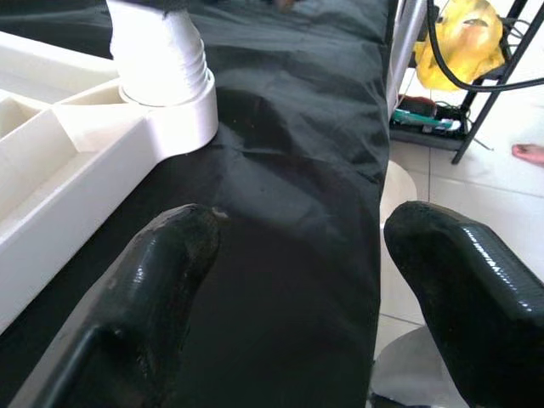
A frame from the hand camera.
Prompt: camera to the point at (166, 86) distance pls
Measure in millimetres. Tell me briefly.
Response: Roughly 199 mm.

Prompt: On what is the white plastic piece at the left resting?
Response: It is resting on the surface covered in black material.

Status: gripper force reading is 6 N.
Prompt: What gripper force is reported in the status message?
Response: 6 N

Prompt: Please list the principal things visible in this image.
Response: Visible are two black gripper fingers, a white plastic piece, a black covering, a dark rack, a yellow object, a black cable and a tiled floor.

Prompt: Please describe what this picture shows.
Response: Two black gripper fingers are held over a surface covered in black material, with a white plastic piece at the left and a rack on a tiled floor in the background.

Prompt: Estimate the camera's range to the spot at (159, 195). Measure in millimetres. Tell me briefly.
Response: Looks like 215 mm.

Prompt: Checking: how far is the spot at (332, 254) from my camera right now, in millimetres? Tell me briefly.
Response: Depth: 196 mm.

